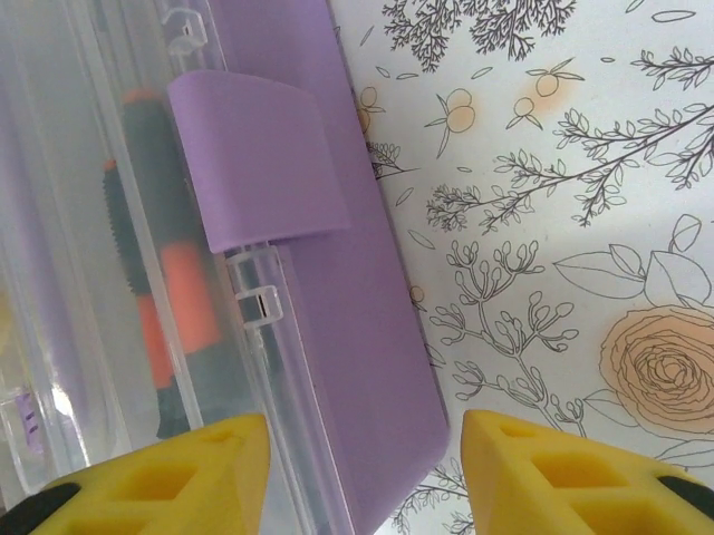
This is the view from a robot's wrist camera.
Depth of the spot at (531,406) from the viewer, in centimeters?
16 cm

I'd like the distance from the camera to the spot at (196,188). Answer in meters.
0.12 m

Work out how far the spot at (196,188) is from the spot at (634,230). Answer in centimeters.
12 cm

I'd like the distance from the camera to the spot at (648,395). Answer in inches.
5 in

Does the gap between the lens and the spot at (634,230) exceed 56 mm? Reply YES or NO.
YES

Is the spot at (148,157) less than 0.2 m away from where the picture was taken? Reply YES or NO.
YES

